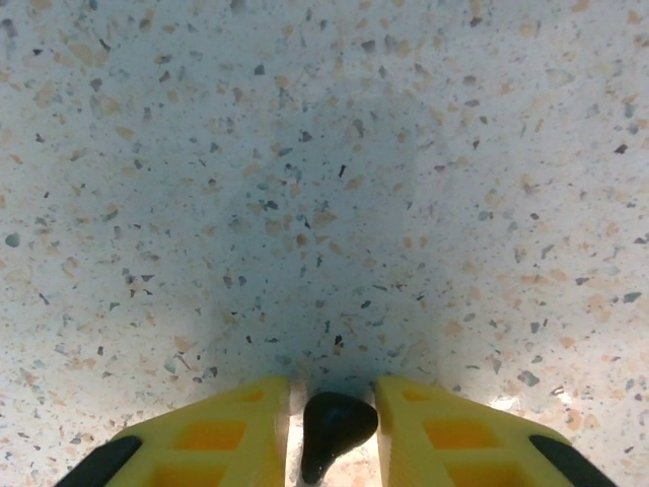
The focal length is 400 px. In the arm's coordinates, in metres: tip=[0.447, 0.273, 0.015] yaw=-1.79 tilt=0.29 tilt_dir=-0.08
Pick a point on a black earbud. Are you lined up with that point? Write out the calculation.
Black earbud: pixel (335, 426)
Going straight down, the gripper lands at: (331, 395)
Offset right in the picture ~ 0.001 m
Offset up in the picture ~ -0.004 m
Picture right, in the arm's axes = (cos(yaw), sin(yaw)) = (cos(-1.79), sin(-1.79)) = (-0.217, -0.976)
Picture up, in the arm's axes = (-sin(yaw), cos(yaw)) = (0.976, -0.217)
Move = offset right * picture right + offset up * picture up = 0.001 * (-0.217, -0.976) + (-0.004) * (0.976, -0.217) = (-0.004, 0.000) m
New position = tip + move = (0.447, 0.273) + (-0.004, 0.000) = (0.443, 0.273) m
Distance to move = sqrt((-0.004)**2 + 0.000**2) = 0.004 m
Lined up (within 0.02 m)? 0.004 < 0.02, so yes
